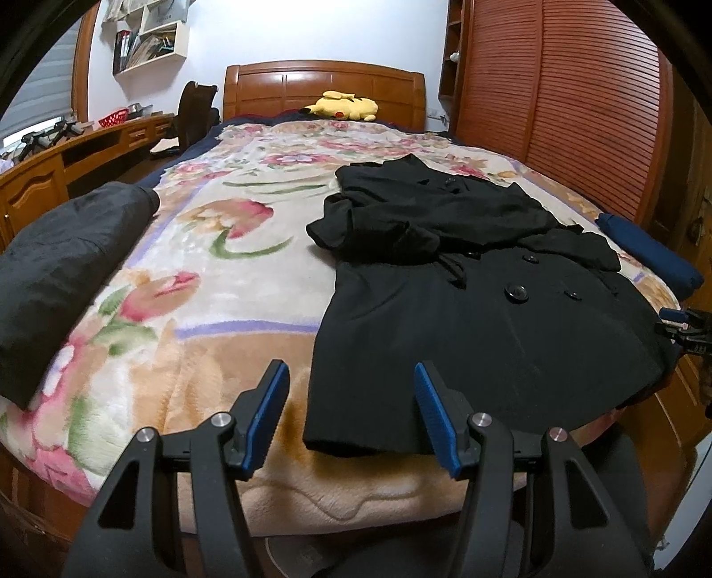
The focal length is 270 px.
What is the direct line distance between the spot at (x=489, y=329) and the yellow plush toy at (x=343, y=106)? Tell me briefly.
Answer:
Close to 175.4 centimetres.
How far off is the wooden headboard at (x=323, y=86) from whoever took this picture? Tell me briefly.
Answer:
About 148.7 centimetres.
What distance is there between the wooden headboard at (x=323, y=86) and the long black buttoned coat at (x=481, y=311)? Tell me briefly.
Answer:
About 198.8 centimetres apart.
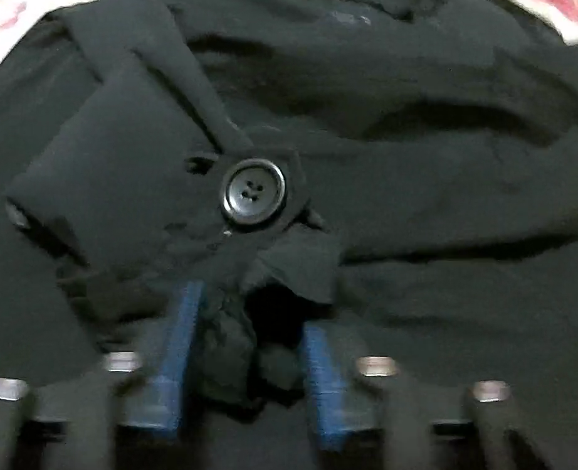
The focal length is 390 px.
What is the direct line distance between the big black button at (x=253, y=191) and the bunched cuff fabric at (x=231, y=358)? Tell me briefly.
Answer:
Close to 5.8 centimetres.
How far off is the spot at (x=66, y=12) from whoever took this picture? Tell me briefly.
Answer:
About 23.6 centimetres.
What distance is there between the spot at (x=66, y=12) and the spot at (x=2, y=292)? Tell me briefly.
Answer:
About 24.1 centimetres apart.
